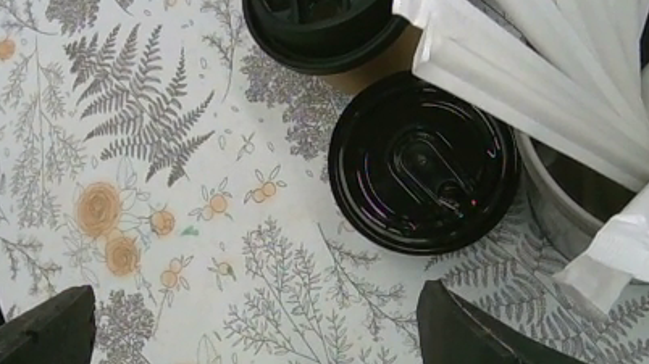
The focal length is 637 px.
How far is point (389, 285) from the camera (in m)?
0.363
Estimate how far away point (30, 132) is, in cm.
49.5
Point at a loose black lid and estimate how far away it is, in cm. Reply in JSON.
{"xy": [424, 161], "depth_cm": 31.5}
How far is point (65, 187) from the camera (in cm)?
47.3
